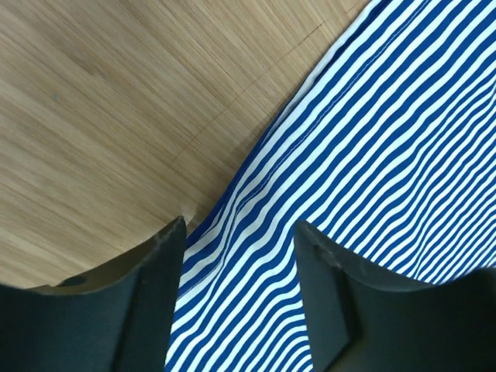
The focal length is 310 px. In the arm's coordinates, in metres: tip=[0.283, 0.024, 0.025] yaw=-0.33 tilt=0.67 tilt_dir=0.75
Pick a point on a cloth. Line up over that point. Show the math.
Cloth: at (377, 155)
Spot straight below the gripper: (231, 213)
Gap right in the picture ≈ 0.094 m
Gap up in the picture ≈ 0.027 m
Picture right, in the arm's axes = (cos(yaw), sin(yaw)) = (cos(-0.33), sin(-0.33)) = (0.946, -0.324)
Picture up, in the arm's axes = (-sin(yaw), cos(yaw)) = (0.324, 0.946)
Move = gap right · picture right + gap up · picture up = 0.094 · (0.946, -0.324) + 0.027 · (0.324, 0.946) = (0.098, -0.005) m
Goal = tip + move = (0.283, 0.024) + (0.098, -0.005) = (0.381, 0.019) m
Length of the move = √(0.098² + (-0.005)²) = 0.098 m
Lined up to begin with (within 0.02 m)? 0.098 ≥ 0.02, so no
